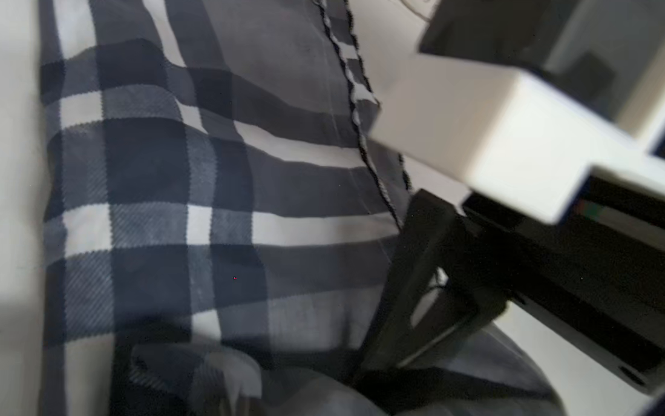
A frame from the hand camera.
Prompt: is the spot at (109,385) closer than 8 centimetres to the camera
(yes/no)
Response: No

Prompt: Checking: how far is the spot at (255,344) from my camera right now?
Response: 14.7 centimetres

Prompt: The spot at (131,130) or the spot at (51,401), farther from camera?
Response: The spot at (131,130)

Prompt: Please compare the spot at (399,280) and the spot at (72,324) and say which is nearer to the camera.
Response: The spot at (72,324)

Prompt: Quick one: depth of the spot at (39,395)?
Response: 10.0 centimetres

